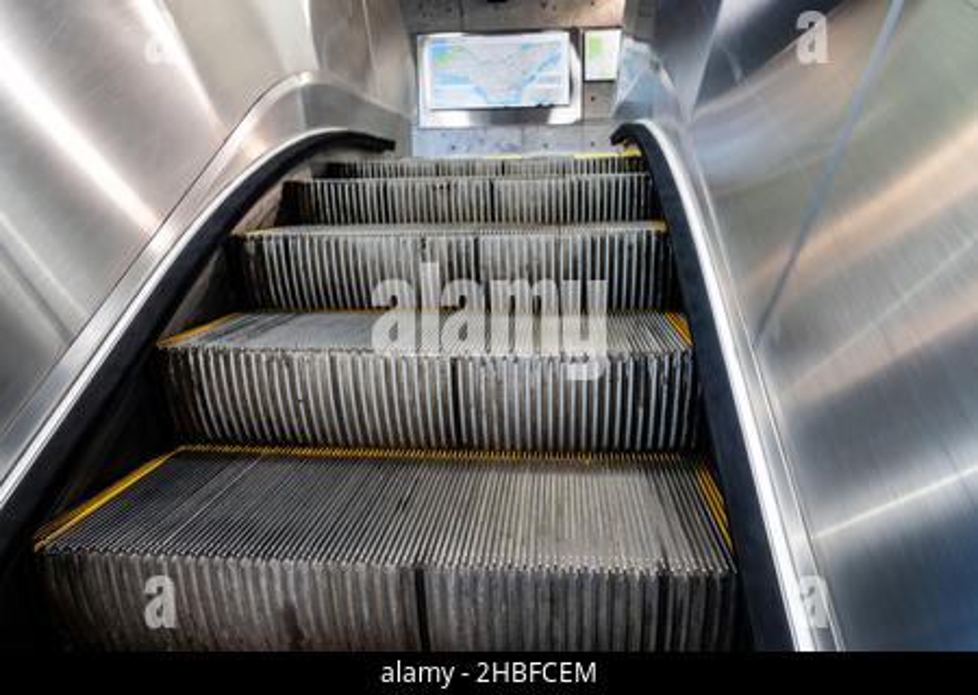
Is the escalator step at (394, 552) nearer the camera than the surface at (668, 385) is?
Yes.
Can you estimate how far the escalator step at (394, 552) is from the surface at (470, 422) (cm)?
30.9cm.
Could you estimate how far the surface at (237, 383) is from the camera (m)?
1.265m.
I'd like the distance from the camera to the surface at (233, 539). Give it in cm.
103.2cm.
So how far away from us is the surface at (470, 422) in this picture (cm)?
124.3cm.
